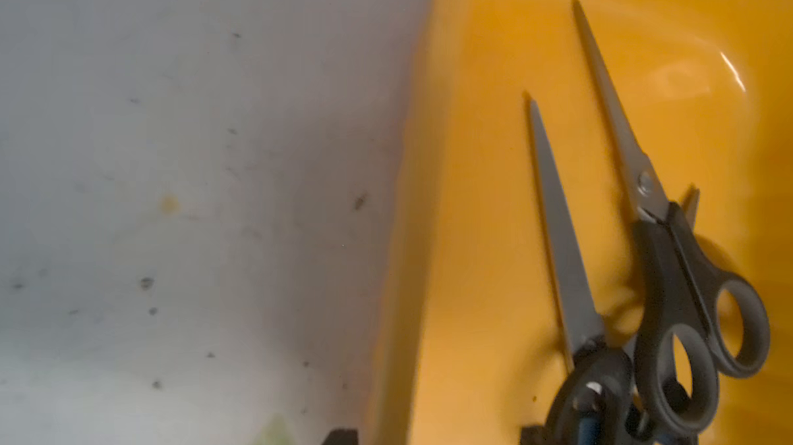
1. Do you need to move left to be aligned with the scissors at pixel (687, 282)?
No.
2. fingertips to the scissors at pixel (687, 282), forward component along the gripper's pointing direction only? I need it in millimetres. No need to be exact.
57 mm.
